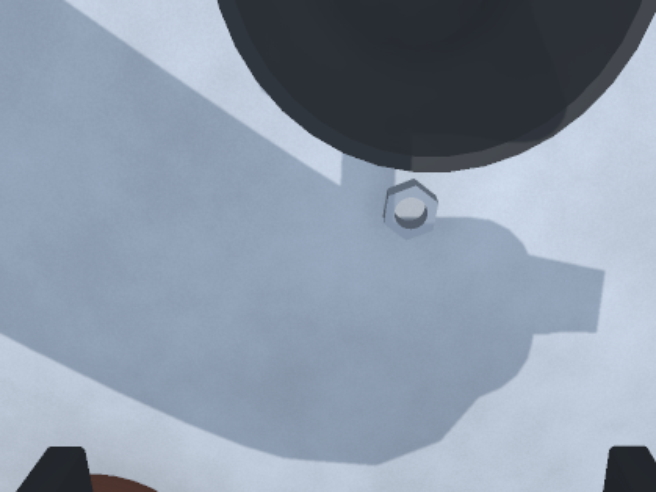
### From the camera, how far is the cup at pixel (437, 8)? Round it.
The estimated depth of the cup at pixel (437, 8) from the camera is 19 centimeters.

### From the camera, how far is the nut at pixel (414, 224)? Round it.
The estimated depth of the nut at pixel (414, 224) from the camera is 22 centimeters.

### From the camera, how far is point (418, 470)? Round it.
The estimated depth of point (418, 470) from the camera is 26 centimeters.

